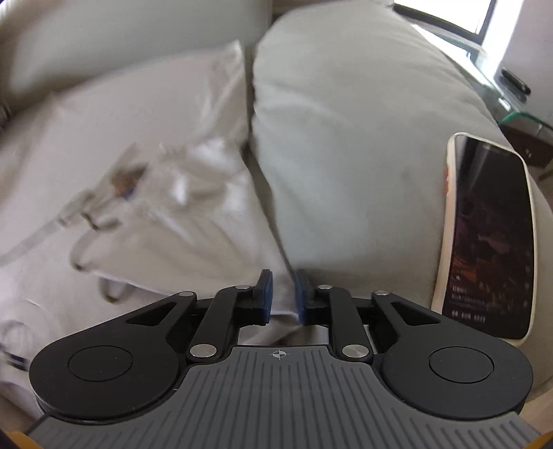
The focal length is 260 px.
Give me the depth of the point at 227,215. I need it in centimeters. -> 18.6 cm.
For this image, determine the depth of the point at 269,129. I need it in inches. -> 9.4 in.
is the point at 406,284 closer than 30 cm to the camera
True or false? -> True.
